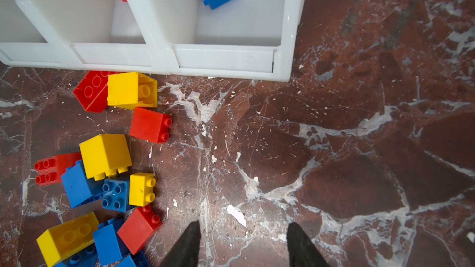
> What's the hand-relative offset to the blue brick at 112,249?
Left by 0.151 m, down by 0.122 m, forward by 0.062 m.
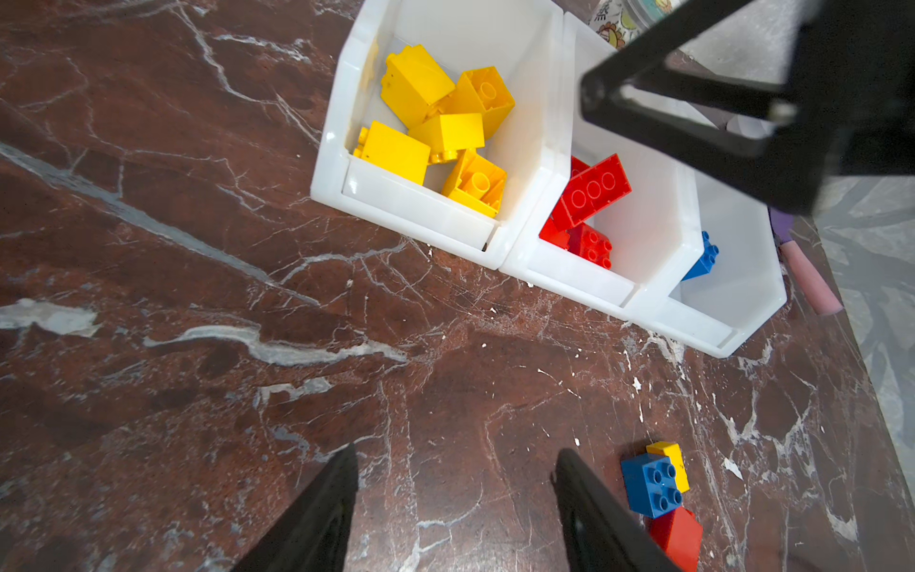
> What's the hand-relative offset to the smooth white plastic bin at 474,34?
Right by 0.016 m, up by 0.138 m, forward by 0.243 m.
